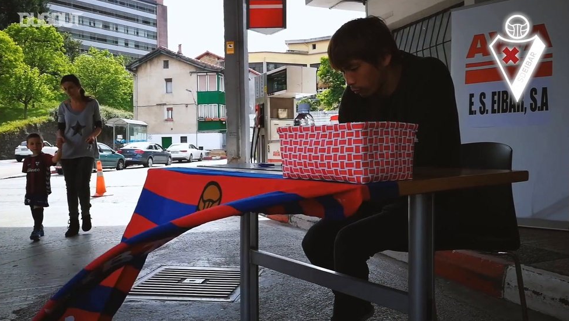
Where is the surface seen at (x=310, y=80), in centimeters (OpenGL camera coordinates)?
(60, 182, -1047)

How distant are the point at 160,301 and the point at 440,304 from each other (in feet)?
5.78

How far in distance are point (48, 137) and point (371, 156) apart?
41.1 metres

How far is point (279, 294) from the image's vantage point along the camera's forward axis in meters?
3.06

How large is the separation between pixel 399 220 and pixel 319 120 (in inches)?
679

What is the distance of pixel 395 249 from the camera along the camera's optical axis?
174cm

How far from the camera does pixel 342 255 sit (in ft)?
5.43

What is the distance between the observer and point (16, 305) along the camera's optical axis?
2.90 meters

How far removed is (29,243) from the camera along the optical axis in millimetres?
4897

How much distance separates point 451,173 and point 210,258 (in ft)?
10.00

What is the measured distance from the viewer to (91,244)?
480cm

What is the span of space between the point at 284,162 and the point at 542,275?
2.36 m

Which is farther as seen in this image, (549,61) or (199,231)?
(199,231)

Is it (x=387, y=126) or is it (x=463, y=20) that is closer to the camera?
(x=387, y=126)

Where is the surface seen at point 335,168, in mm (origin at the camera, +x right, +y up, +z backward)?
(129, -20, -1152)

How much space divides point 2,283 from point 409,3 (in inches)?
263

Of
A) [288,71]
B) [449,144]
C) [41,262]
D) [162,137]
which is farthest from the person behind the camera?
[162,137]

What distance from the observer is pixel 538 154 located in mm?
4603

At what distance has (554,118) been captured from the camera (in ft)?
14.8

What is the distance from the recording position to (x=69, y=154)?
5123 mm

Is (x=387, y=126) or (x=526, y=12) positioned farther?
(x=526, y=12)

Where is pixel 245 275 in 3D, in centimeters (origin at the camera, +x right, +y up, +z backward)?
(-18, -53, -211)

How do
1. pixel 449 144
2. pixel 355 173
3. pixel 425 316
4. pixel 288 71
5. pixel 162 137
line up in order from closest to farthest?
pixel 355 173 → pixel 425 316 → pixel 449 144 → pixel 288 71 → pixel 162 137
